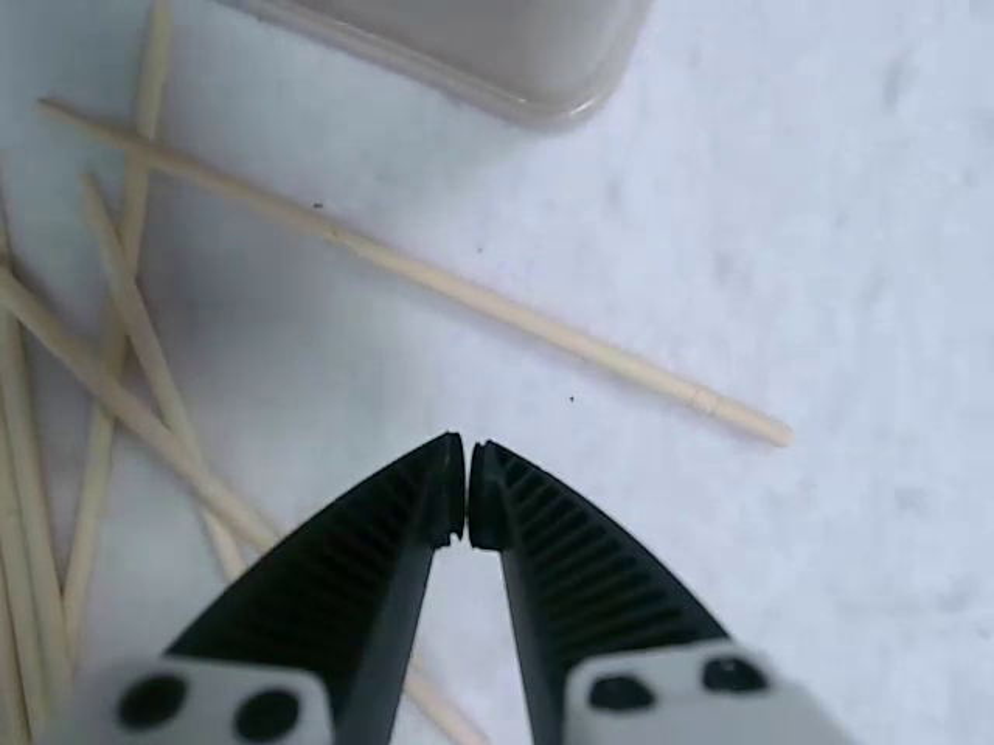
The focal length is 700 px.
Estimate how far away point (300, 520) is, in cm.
17.5
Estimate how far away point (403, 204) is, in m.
0.169
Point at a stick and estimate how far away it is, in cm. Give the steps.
Pixel: (699, 396)
Endpoints: (39, 103), (791, 438)
Apparent size = sqrt((791 - 39)^2 + (438 - 103)^2) = 823 px
Physical size: about 20.1 cm
Depth = focal length * physical size / apparent size = 700 * 20.1 / 823 = 17.1 cm
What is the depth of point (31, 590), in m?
0.177
